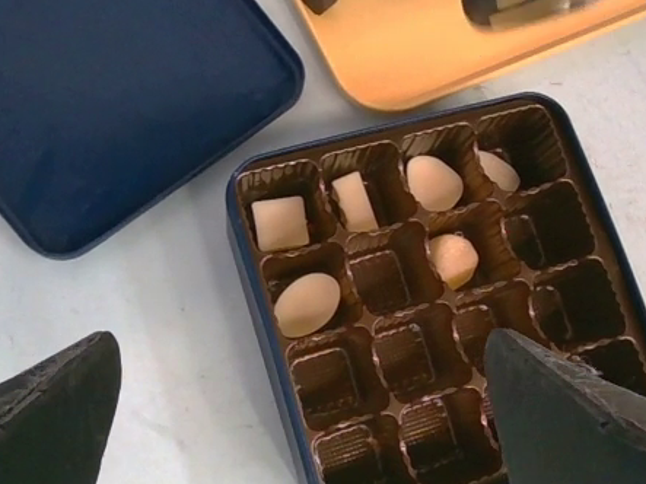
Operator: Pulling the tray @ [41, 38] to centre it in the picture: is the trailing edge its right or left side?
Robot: left
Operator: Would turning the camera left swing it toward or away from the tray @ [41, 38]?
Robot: toward
